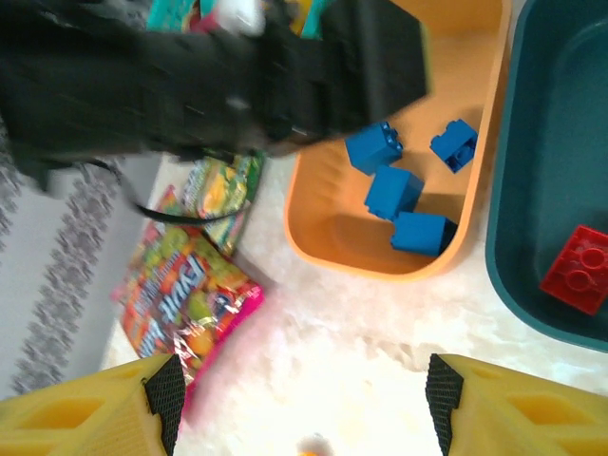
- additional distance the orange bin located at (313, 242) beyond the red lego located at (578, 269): 116 mm
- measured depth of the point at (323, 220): 375 mm
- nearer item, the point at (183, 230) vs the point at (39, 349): The point at (183, 230)
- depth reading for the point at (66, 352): 630 mm
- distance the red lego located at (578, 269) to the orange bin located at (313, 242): 202 mm
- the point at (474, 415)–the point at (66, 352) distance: 731 mm
